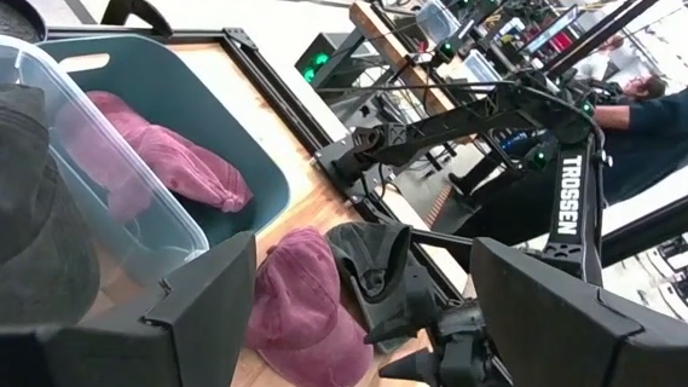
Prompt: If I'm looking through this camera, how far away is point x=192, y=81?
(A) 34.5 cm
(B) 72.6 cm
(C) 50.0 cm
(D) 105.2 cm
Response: (C)

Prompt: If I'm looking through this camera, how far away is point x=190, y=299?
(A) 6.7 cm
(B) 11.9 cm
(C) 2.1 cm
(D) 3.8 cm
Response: (A)

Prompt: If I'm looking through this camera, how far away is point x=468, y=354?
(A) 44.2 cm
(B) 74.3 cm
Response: (A)

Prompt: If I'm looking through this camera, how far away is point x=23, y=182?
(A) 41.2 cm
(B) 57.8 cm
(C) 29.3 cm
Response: (C)

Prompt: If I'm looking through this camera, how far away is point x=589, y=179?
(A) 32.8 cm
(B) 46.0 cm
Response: (B)

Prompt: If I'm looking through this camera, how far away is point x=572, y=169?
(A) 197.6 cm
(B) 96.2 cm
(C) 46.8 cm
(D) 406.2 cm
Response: (C)

